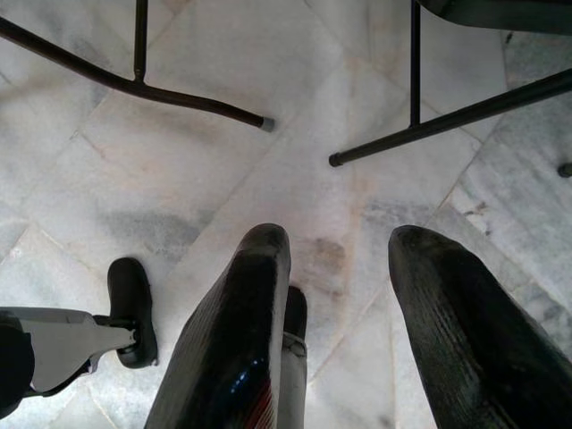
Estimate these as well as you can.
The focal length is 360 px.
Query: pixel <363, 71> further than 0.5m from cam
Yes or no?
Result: Yes.
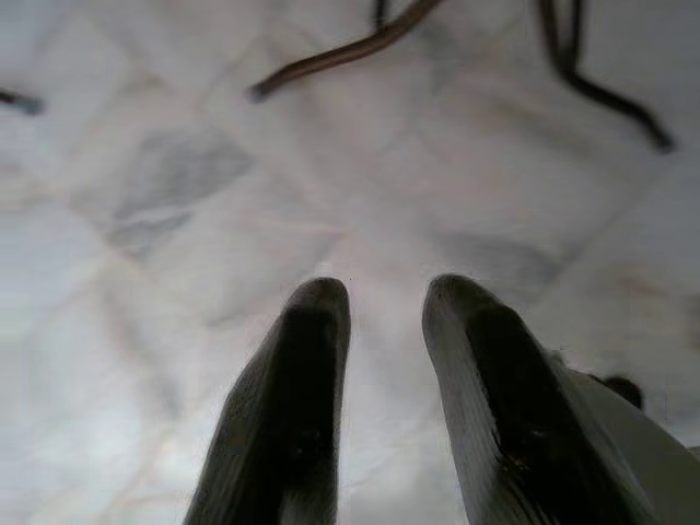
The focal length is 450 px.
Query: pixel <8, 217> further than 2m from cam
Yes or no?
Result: No.
